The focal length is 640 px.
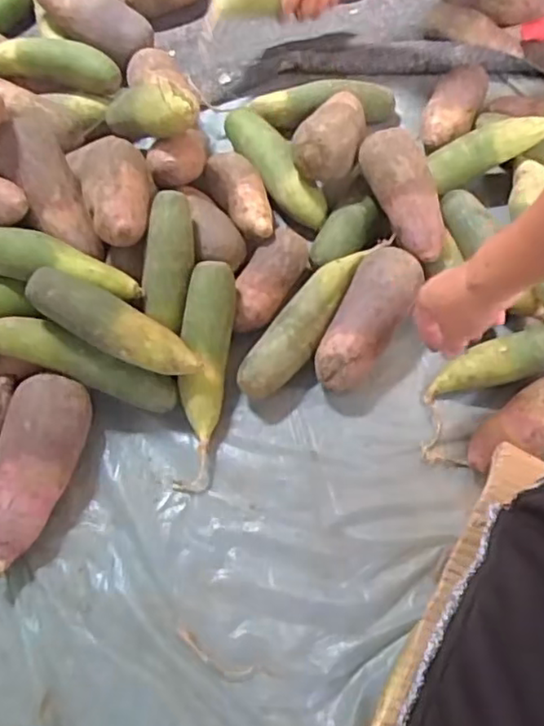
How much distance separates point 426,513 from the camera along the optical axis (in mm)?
630

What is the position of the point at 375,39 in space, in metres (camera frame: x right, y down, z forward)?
(0.160, -0.497, 0.975)

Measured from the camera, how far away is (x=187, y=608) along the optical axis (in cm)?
59.8

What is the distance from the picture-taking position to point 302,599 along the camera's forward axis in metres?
0.597

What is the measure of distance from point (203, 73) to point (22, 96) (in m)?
0.267

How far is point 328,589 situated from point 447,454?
0.610ft

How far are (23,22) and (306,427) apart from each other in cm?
78.6

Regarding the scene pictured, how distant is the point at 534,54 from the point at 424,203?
18.75 inches

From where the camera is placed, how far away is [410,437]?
2.229 ft

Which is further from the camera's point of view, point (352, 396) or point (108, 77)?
point (108, 77)

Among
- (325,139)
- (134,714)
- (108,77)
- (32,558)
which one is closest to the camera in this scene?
(134,714)

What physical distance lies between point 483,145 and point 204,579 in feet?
1.961

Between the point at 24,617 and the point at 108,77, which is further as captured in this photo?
the point at 108,77

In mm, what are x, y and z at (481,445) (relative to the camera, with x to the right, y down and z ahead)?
(207, 82, 625)

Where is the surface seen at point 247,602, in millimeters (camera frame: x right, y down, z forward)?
(-23, 225, 598)

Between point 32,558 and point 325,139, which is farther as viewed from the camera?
point 325,139

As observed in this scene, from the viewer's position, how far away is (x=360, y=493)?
64.1 centimetres

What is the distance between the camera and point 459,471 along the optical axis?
0.659 meters

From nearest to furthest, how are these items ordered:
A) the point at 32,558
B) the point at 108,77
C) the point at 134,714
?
1. the point at 134,714
2. the point at 32,558
3. the point at 108,77

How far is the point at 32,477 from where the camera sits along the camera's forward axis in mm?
604

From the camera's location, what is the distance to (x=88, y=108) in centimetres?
84.6

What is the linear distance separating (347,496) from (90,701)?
29.5 centimetres

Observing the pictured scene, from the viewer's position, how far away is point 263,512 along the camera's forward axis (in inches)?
24.91
